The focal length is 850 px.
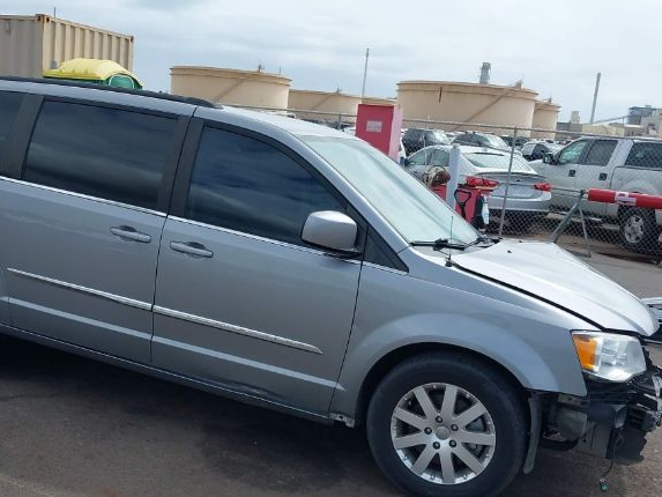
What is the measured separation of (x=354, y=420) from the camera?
4.39 m

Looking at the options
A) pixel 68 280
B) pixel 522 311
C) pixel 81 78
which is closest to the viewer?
pixel 522 311

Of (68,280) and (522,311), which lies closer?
(522,311)

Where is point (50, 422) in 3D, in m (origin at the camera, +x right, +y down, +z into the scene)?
(-1.60, 0.99, 4.73)

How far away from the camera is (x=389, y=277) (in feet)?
13.9

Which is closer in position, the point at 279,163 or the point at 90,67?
the point at 279,163

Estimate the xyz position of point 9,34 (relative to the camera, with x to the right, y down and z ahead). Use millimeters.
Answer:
(-5943, -3970, 15619)

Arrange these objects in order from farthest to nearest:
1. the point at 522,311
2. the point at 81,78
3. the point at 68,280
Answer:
the point at 81,78
the point at 68,280
the point at 522,311

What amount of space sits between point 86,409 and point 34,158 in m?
1.55

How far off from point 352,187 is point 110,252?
1420mm

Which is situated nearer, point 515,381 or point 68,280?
point 515,381

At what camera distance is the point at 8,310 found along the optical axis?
512cm

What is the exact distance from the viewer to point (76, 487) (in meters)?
3.98

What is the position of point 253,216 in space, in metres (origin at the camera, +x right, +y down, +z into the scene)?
(-0.41, -0.17, 4.55)

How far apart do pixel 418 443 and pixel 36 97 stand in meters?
3.12

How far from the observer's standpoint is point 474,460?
4.11m

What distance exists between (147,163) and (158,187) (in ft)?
0.61

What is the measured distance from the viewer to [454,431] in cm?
413

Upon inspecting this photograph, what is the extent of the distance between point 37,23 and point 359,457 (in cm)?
1302

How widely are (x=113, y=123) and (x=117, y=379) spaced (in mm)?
1721

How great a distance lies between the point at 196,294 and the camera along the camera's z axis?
15.0ft

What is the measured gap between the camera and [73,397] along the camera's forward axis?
204 inches

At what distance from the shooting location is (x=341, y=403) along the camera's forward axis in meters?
4.36
